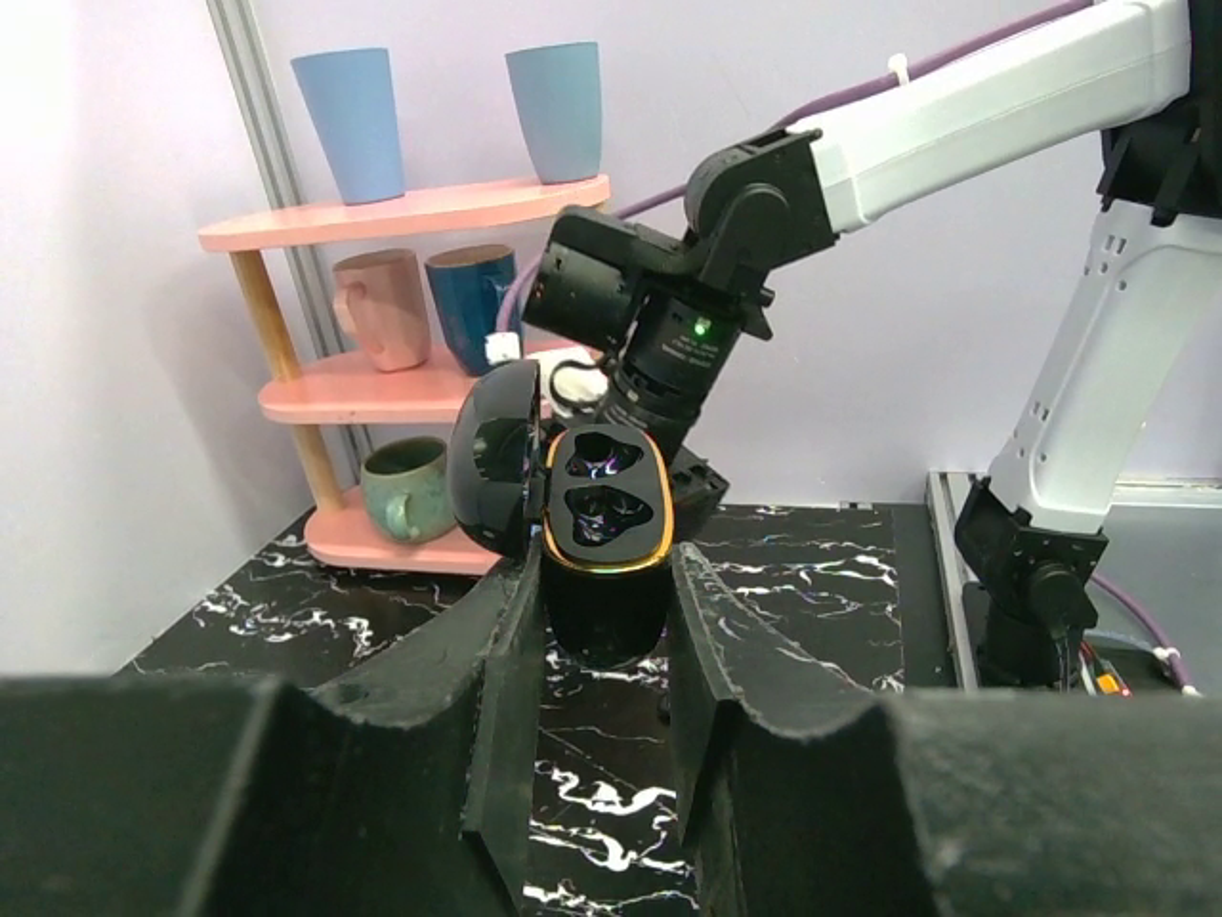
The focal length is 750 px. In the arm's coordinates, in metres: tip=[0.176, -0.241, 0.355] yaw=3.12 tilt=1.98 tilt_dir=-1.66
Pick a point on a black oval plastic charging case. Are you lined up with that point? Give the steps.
Black oval plastic charging case: pixel (608, 501)
Going straight down, the gripper lands at: (604, 562)
Offset right in the image ≈ 0.003 m
Offset up in the image ≈ -0.009 m (measured in the arm's xy plane; from this camera angle, the point appears above the landing spot)
Image right, in the arm's axes = (cos(yaw), sin(yaw)) = (cos(3.12), sin(3.12)) = (-1.000, 0.022)
Image up, in the arm's axes = (-sin(yaw), cos(yaw)) = (-0.022, -1.000)
Move = offset right × image right + offset up × image up = 0.003 × (-1.000, 0.022) + (-0.009) × (-0.022, -1.000) = (-0.003, 0.009) m
New position = tip + move = (0.176, -0.241) + (-0.003, 0.009) = (0.173, -0.232) m
Distance to move = √((-0.003)² + 0.009²) = 0.009 m
Lined up (within 0.02 m)? 0.009 < 0.02, so yes
